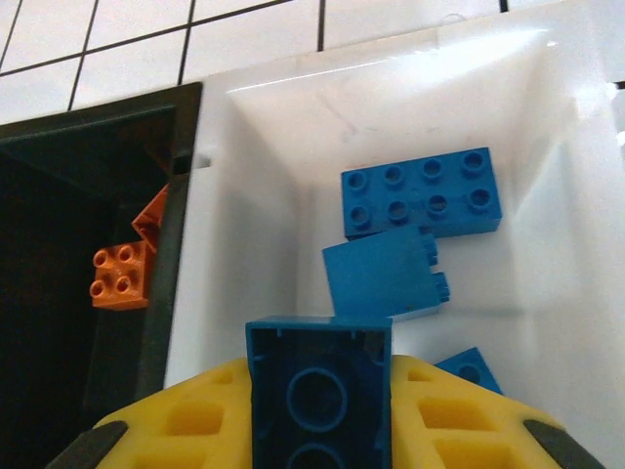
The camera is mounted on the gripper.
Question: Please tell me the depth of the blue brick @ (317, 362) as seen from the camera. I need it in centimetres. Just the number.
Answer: 8.4

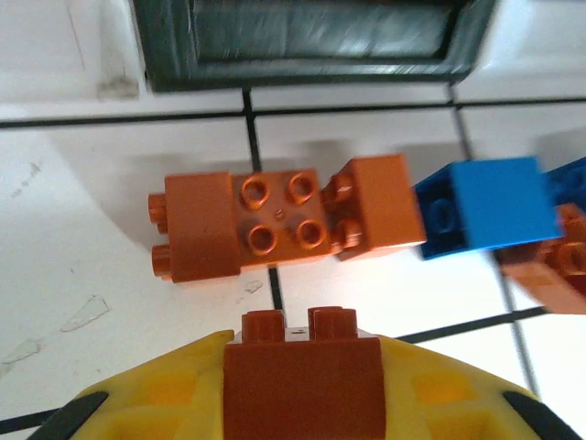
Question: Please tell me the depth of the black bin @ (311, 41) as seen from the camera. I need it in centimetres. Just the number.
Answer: 11.9

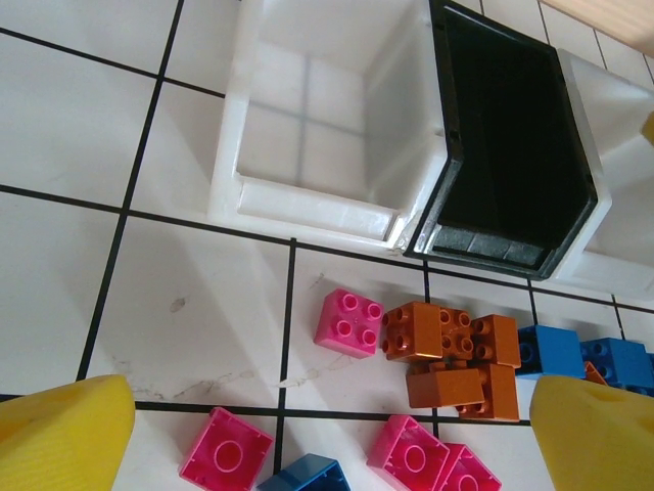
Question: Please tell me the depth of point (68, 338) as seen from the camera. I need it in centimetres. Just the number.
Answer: 19.4

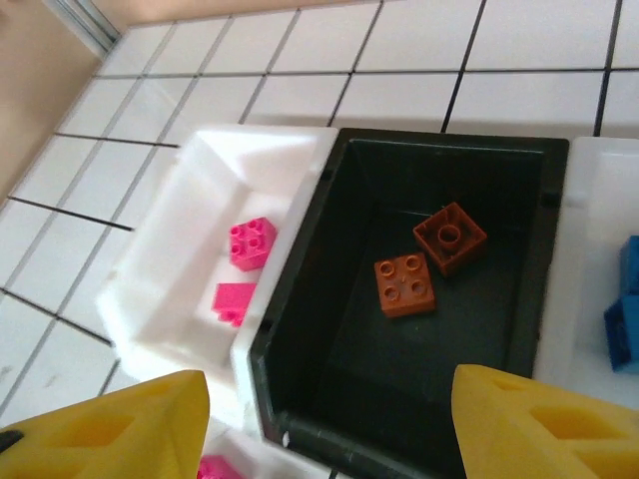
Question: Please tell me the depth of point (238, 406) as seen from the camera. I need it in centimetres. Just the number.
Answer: 22.2

